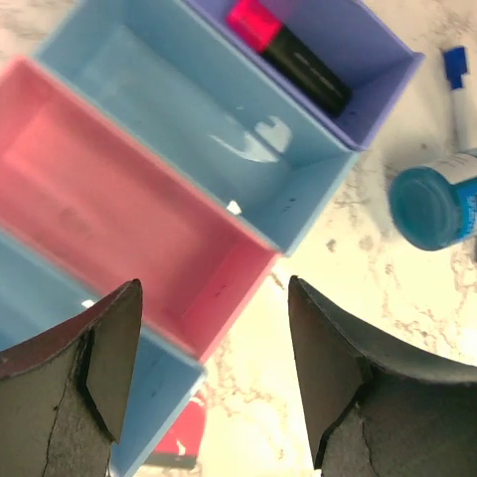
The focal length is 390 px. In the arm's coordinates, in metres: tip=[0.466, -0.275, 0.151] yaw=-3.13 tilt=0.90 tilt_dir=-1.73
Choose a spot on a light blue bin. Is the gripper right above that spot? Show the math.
Light blue bin: pixel (158, 70)
Where the gripper would land: (179, 267)
Gap right in the image: about -0.013 m
Gap up in the image: about 0.136 m
Image right, in the arm's axes = (cos(yaw), sin(yaw)) = (cos(-3.13), sin(-3.13)) = (-1.000, -0.012)
Image up, in the arm's axes = (-sin(yaw), cos(yaw)) = (0.012, -1.000)
Move = gap right * image right + gap up * image up = -0.013 * (-1.000, -0.012) + 0.136 * (0.012, -1.000) = (0.015, -0.136) m
Goal = tip + move = (0.466, -0.275) + (0.015, -0.136) = (0.481, -0.411) m
Length of the move = sqrt(0.015^2 + (-0.136)^2) = 0.137 m
Lined up (within 0.02 m)? 0.137 >= 0.02, so no
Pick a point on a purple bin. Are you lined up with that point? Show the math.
Purple bin: pixel (342, 30)
Where the gripper would land: (179, 267)
Gap right in the image: about 0.103 m
Gap up in the image: about 0.154 m
Image right, in the arm's axes = (cos(yaw), sin(yaw)) = (cos(-3.13), sin(-3.13)) = (-1.000, -0.012)
Image up, in the arm's axes = (-sin(yaw), cos(yaw)) = (0.012, -1.000)
Move = gap right * image right + gap up * image up = 0.103 * (-1.000, -0.012) + 0.154 * (0.012, -1.000) = (-0.101, -0.155) m
Goal = tip + move = (0.466, -0.275) + (-0.101, -0.155) = (0.365, -0.430) m
Length of the move = sqrt((-0.101)^2 + (-0.155)^2) = 0.185 m
Lined up (within 0.02 m)? 0.185 >= 0.02, so no
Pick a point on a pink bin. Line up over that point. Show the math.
Pink bin: pixel (35, 159)
Where the gripper would land: (179, 267)
Gap right in the image: about -0.093 m
Gap up in the image: about 0.072 m
Image right, in the arm's axes = (cos(yaw), sin(yaw)) = (cos(-3.13), sin(-3.13)) = (-1.000, -0.012)
Image up, in the arm's axes = (-sin(yaw), cos(yaw)) = (0.012, -1.000)
Move = gap right * image right + gap up * image up = -0.093 * (-1.000, -0.012) + 0.072 * (0.012, -1.000) = (0.094, -0.071) m
Goal = tip + move = (0.466, -0.275) + (0.094, -0.071) = (0.560, -0.346) m
Length of the move = sqrt(0.094^2 + (-0.071)^2) = 0.118 m
Lined up to begin with (within 0.02 m)? 0.118 >= 0.02, so no
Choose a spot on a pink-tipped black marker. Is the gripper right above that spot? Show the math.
Pink-tipped black marker: pixel (250, 20)
Where the gripper would land: (179, 267)
Gap right in the image: about 0.049 m
Gap up in the image: about 0.170 m
Image right, in the arm's axes = (cos(yaw), sin(yaw)) = (cos(-3.13), sin(-3.13)) = (-1.000, -0.012)
Image up, in the arm's axes = (-sin(yaw), cos(yaw)) = (0.012, -1.000)
Move = gap right * image right + gap up * image up = 0.049 * (-1.000, -0.012) + 0.170 * (0.012, -1.000) = (-0.047, -0.171) m
Goal = tip + move = (0.466, -0.275) + (-0.047, -0.171) = (0.419, -0.446) m
Length of the move = sqrt((-0.047)^2 + (-0.171)^2) = 0.177 m
Lined up (within 0.02 m)? 0.177 >= 0.02, so no
